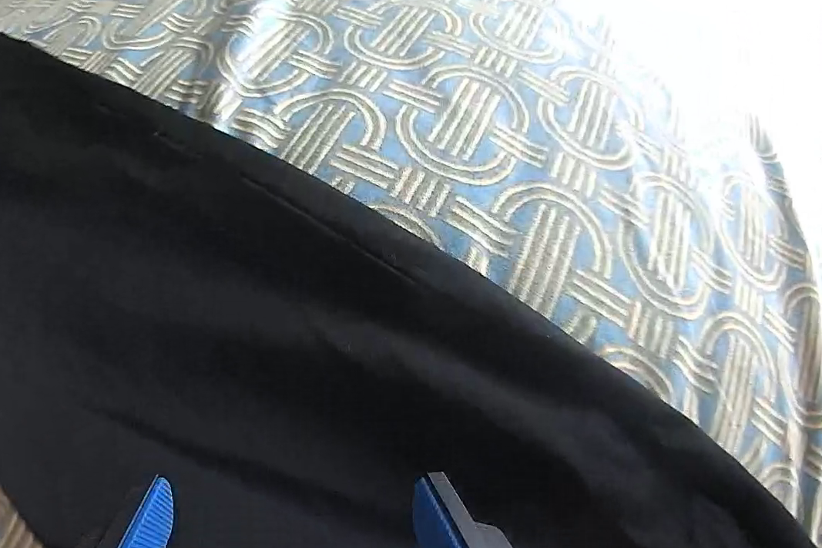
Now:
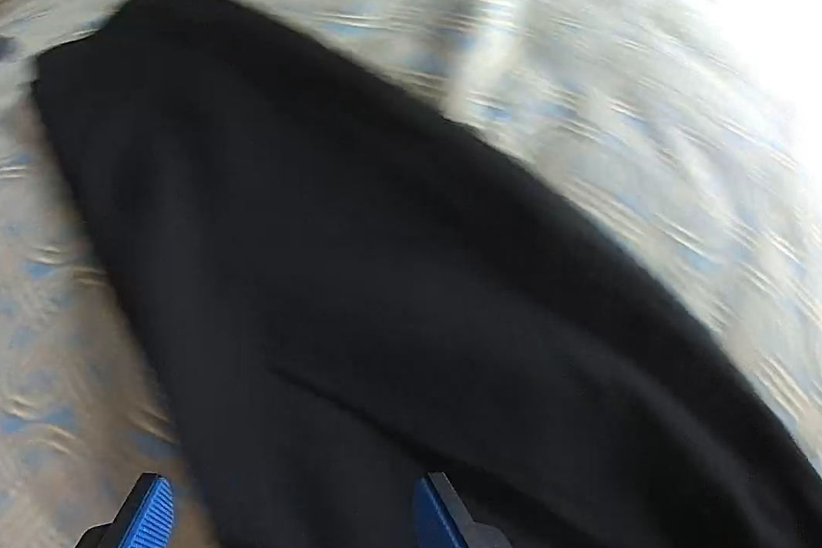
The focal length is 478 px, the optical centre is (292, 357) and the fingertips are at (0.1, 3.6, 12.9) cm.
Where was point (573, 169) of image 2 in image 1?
[334, 137]
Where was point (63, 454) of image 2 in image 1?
out of view
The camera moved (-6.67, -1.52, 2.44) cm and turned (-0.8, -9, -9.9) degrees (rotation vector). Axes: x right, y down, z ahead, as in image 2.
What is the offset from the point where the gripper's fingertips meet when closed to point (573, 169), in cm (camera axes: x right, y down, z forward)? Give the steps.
Match in image 1: (334, 137)
Lens distortion: too large to triangulate
Estimated depth ~ 19.4 cm
Right of the camera ~ 14.0 cm
Down from the camera ~ -9.4 cm
Offset = (right, down, depth) - fingertips = (14.0, -9.4, 19.4) - (0.1, 3.6, 12.9) = (13.9, -13.0, 6.5) cm
Would closing now pinch that exact spot? no
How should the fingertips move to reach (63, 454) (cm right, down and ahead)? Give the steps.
Match in image 1: out of view, so can't triangulate
Estimated depth ~ 20.6 cm
Right of the camera ~ -10.9 cm
Down from the camera ~ 4.6 cm
Offset = (right, down, depth) - fingertips = (-10.9, 4.6, 20.6) - (0.1, 3.6, 12.9) = (-11.0, 1.0, 7.7) cm
Would closing now pinch that exact spot? no
